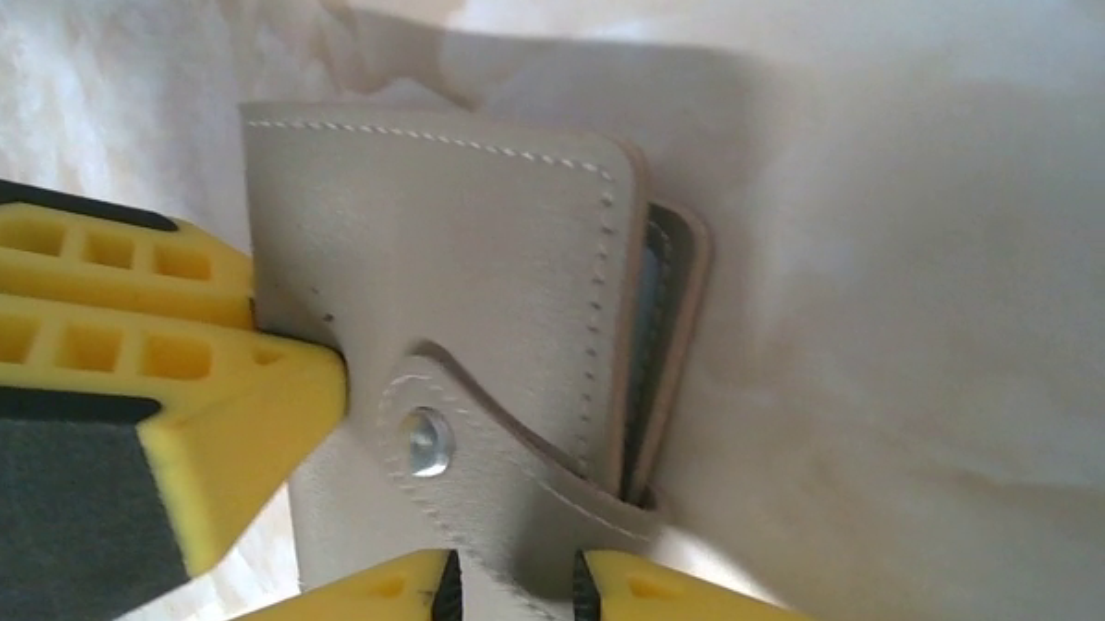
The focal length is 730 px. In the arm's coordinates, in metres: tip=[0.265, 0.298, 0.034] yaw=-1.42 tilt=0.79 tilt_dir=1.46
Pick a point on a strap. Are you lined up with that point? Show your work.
Strap: pixel (475, 472)
Going straight down, the gripper lands at: (542, 570)
Offset right in the picture ≈ -0.012 m
Offset up in the picture ≈ 0.011 m
Picture right, in the arm's axes = (cos(yaw), sin(yaw)) = (cos(-1.42), sin(-1.42)) = (0.150, -0.989)
Picture up, in the arm's axes = (-sin(yaw), cos(yaw)) = (0.989, 0.150)
Move = offset right × picture right + offset up × picture up = -0.012 × (0.150, -0.989) + 0.011 × (0.989, 0.150) = (0.009, 0.014) m
New position = tip + move = (0.265, 0.298) + (0.009, 0.014) = (0.274, 0.312) m
Length of the move = √(0.009² + 0.014²) = 0.017 m
Lined up (within 0.02 m)? 0.017 < 0.02, so yes
